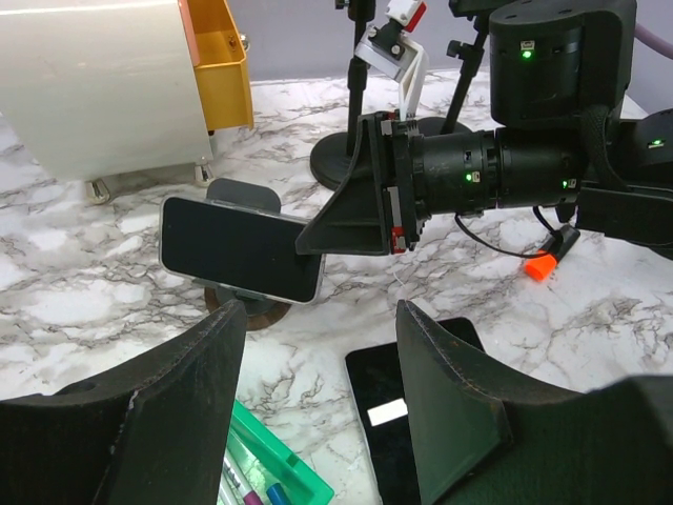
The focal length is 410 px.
Sliding the camera sideways to centre the orange marker at x=538, y=268, which way should it move, right or left? right
If the image were rotated by four quarter turns, would the orange marker at x=538, y=268 sit on the right or left? right
